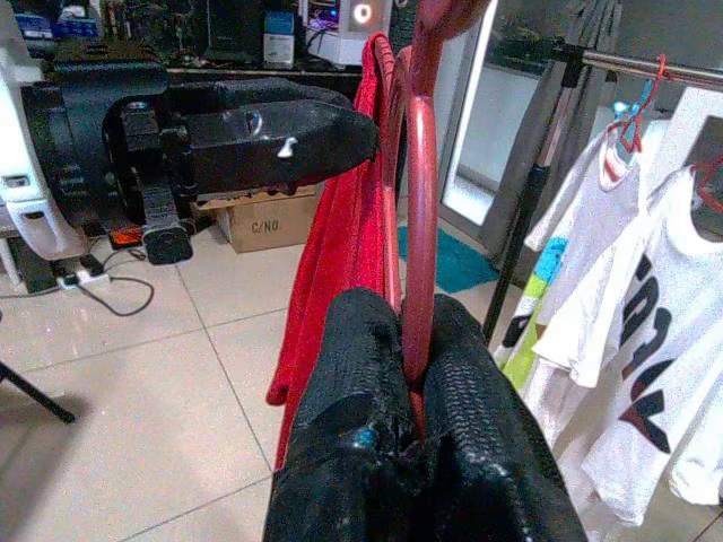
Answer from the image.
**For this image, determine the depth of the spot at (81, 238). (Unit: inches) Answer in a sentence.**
In camera coordinates, the spot at (81, 238) has a depth of 5.9 in.

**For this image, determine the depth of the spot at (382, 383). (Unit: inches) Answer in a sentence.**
In camera coordinates, the spot at (382, 383) has a depth of 2.5 in.

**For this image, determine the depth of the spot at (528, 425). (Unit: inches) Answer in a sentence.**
In camera coordinates, the spot at (528, 425) has a depth of 2.5 in.

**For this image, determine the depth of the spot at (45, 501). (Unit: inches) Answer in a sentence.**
In camera coordinates, the spot at (45, 501) has a depth of 35.8 in.

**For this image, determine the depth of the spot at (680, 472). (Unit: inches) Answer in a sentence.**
In camera coordinates, the spot at (680, 472) has a depth of 19.2 in.

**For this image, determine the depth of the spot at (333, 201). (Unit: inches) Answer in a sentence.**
In camera coordinates, the spot at (333, 201) has a depth of 7.7 in.

